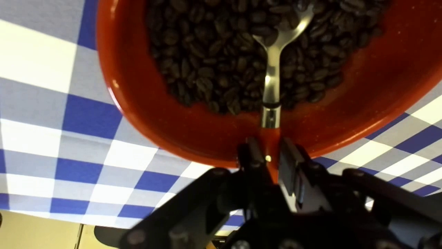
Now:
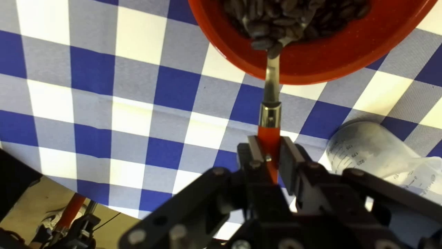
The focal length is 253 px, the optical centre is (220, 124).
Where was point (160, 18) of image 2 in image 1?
[67, 44]
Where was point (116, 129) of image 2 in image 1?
[10, 149]
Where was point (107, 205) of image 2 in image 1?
[9, 209]
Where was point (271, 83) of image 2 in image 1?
moved
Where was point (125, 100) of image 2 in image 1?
[20, 124]
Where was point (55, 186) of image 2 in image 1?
out of view
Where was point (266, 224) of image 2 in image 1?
on the gripper
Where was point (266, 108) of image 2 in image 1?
moved
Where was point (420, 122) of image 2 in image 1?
[342, 160]
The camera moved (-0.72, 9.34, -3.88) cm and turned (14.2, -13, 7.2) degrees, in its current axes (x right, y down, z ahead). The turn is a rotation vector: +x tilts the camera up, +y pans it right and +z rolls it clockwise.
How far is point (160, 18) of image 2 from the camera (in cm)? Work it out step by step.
Same point in image 1: (67, 44)
Lens distortion: small
Without the rotation = (67, 44) rotated by (-14.2, 13, -7.2) degrees = (137, 127)
Shift in y = 127 − 18 = 109 px
Pixels from centre = 127 − 124 = 3 px
Depth = (focal length × move down − pixels from centre × move ahead) ÷ shift = (253 × 9.34 − 3 × (-3.88)) ÷ 109 = (2363.02 − (-11.64)) ÷ 109 = 2374.66 ÷ 109 = 21.8 cm
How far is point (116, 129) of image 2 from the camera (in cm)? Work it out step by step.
Same point in image 1: (10, 149)
Lens distortion: small
Without the rotation = (10, 149) rotated by (-14.2, 13, -7.2) degrees = (91, 228)
Shift in y = 228 − 129 = 99 px
Pixels from centre = 228 − 124 = 104 px
Depth = (focal length × move down − pixels from centre × move ahead) ÷ shift = (253 × 9.34 − 104 × (-3.88)) ÷ 99 = (2363.02 − (-403.52)) ÷ 99 = 2766.54 ÷ 99 = 27.9 cm
